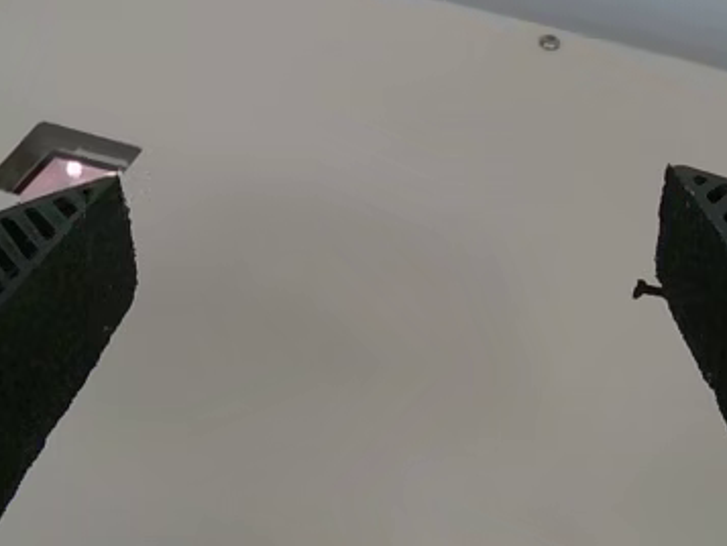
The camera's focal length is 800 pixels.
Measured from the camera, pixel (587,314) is 37.9 centimeters away.
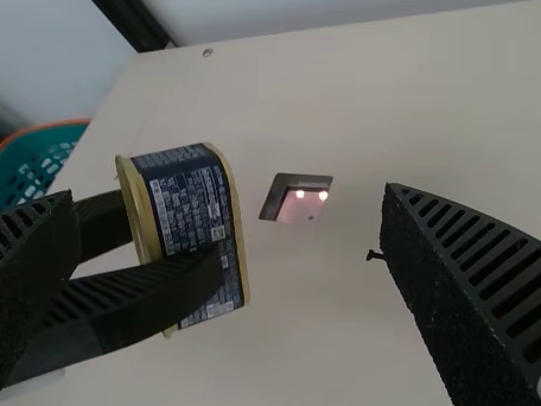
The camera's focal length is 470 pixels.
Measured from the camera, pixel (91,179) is 60.0 centimeters away.
